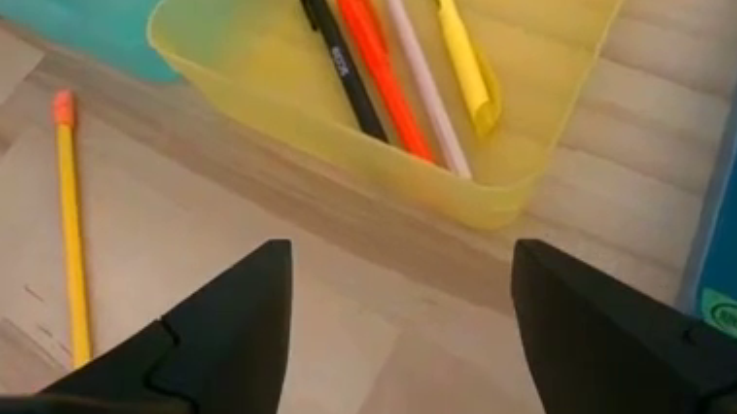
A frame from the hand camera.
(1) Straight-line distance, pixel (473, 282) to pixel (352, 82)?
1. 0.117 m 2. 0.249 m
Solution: 1. 0.117 m
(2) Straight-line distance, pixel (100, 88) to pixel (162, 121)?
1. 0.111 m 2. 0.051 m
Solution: 2. 0.051 m
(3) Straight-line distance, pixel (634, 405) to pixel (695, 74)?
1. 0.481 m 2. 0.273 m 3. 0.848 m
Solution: 2. 0.273 m
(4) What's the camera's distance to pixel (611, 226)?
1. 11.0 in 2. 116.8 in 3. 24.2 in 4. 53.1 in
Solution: 1. 11.0 in
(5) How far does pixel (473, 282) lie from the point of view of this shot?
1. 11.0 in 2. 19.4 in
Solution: 1. 11.0 in
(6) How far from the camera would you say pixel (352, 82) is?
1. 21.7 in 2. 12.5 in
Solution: 2. 12.5 in
